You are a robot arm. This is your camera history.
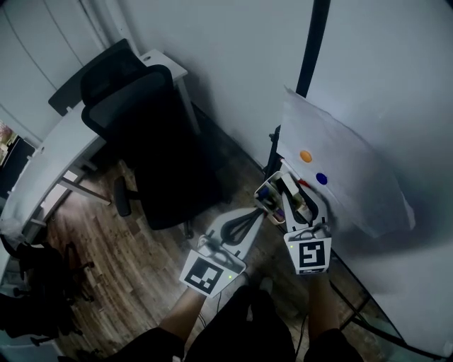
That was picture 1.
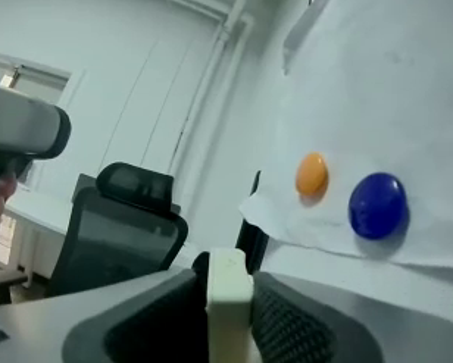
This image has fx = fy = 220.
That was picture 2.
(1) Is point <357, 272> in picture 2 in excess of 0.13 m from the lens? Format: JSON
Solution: {"estimate": false}
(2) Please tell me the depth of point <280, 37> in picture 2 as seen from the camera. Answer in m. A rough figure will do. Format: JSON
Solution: {"estimate_m": 1.5}
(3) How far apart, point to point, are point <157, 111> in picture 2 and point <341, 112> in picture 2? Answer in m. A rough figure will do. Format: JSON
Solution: {"estimate_m": 1.8}
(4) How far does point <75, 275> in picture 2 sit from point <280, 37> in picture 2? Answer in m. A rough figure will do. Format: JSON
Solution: {"estimate_m": 2.0}
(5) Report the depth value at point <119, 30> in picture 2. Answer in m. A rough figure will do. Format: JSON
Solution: {"estimate_m": 1.7}
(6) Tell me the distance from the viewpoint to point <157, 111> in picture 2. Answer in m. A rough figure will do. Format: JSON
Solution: {"estimate_m": 1.8}
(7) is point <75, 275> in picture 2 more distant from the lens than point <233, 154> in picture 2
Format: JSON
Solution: {"estimate": false}
